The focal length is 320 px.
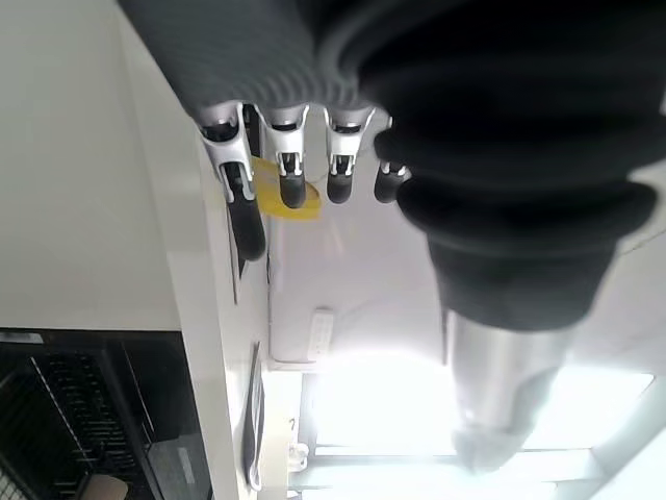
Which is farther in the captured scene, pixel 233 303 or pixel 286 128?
pixel 233 303

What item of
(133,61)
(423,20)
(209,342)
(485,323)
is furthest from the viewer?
(209,342)

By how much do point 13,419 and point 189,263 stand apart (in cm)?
43.7

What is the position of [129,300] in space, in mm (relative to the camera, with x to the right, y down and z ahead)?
(-225, 34, 349)

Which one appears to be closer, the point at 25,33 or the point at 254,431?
the point at 25,33

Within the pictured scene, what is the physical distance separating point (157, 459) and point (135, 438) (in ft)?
0.216

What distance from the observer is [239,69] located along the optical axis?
69 mm

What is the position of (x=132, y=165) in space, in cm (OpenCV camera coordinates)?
(-17.4, -8.7, 27.4)

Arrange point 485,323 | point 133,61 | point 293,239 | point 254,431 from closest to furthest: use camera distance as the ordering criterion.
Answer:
point 485,323 → point 133,61 → point 254,431 → point 293,239

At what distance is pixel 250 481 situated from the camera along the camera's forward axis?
0.605m

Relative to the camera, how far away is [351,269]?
976mm

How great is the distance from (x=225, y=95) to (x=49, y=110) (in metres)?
0.269

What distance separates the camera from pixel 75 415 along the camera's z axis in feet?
1.659

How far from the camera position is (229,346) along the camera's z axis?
37.7 centimetres

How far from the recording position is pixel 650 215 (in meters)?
0.054

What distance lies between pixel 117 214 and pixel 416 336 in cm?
102.8

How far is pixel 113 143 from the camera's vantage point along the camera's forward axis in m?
0.264

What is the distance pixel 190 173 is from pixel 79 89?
0.102 m

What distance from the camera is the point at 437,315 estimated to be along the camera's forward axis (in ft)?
3.642

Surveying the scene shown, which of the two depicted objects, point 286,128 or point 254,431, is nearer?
point 286,128

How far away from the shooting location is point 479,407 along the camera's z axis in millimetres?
79

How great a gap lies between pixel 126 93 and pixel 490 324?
0.300 meters

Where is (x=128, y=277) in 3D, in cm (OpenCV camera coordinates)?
(-21.6, 0.9, 33.3)
